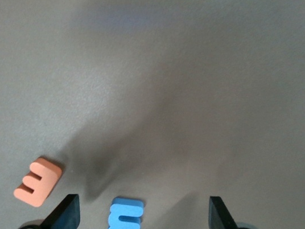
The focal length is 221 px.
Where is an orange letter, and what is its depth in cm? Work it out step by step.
Pixel: (37, 180)
Edge pixels: (26, 202), (50, 161)
Apparent span = √((50 − 26)² + (202 − 161)²) = 48 px
Physical span ≈ 3.4 cm
Distance from the camera = focal length × physical span / apparent span = 221 × 3.4 / 48 = 15.7 cm
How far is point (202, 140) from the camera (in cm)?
15.8
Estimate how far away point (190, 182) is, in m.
0.166
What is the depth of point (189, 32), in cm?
13.9
